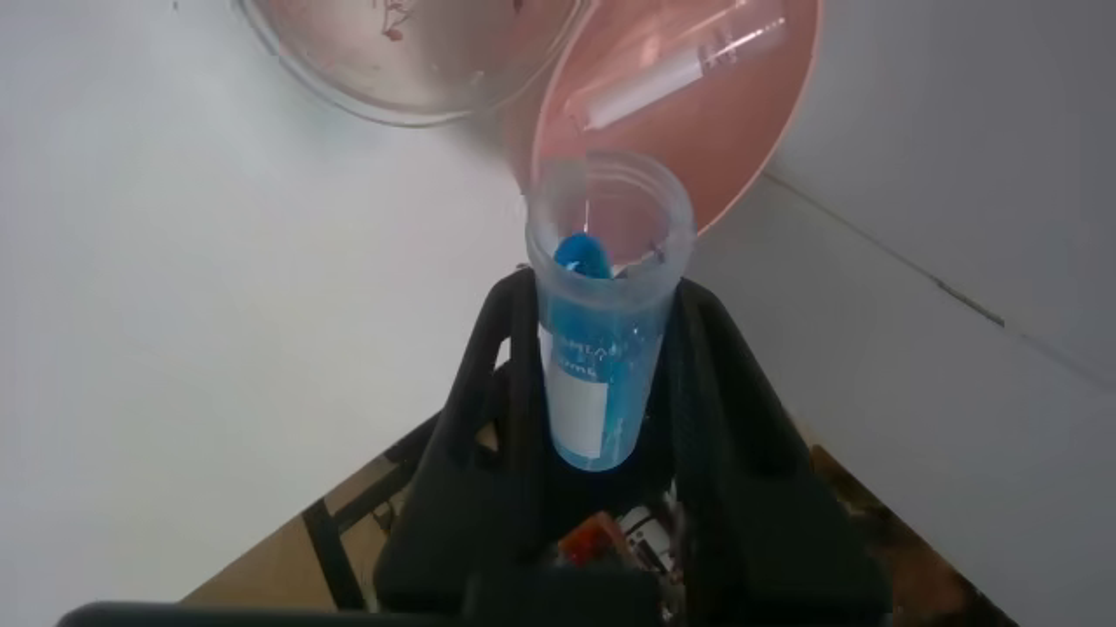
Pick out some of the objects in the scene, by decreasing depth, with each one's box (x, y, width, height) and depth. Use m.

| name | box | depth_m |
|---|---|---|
| pink bowl | [504, 0, 317, 230] | 0.292 |
| white plastic tube | [584, 47, 120, 84] | 0.244 |
| clear glass bowl | [237, 0, 351, 127] | 0.229 |

